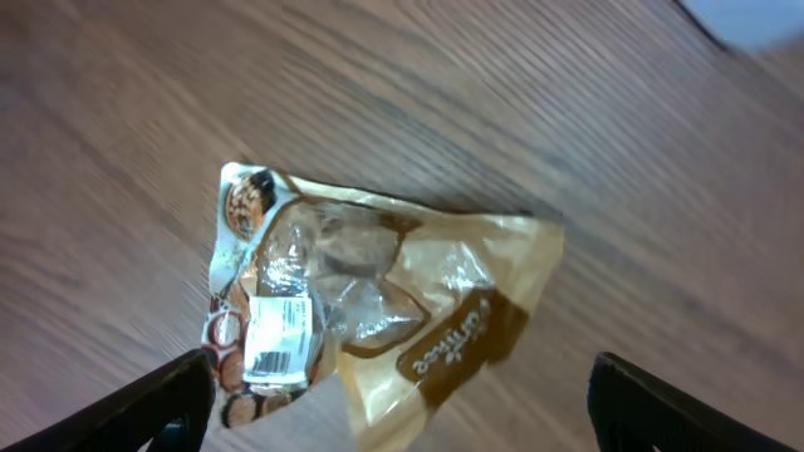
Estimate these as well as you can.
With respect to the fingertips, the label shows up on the right side of the frame.
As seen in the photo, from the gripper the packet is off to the left.
